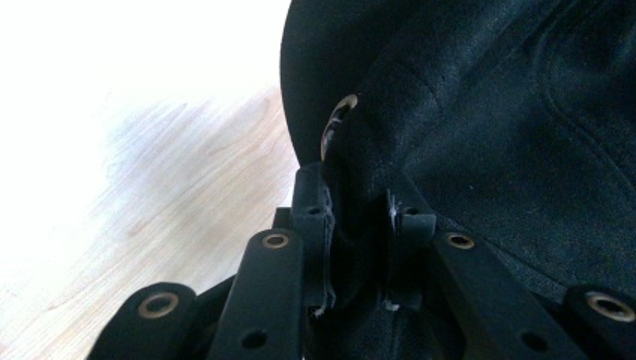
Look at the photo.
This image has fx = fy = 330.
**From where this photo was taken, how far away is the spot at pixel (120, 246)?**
~32.8 centimetres.

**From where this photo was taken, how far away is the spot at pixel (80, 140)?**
~32.3 centimetres.

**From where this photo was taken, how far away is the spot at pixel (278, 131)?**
~40.3 centimetres.

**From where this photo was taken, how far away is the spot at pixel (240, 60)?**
~39.3 centimetres.

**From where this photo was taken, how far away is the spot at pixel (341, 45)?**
~16.0 centimetres.

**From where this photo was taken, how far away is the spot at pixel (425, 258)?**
~8.0 centimetres.

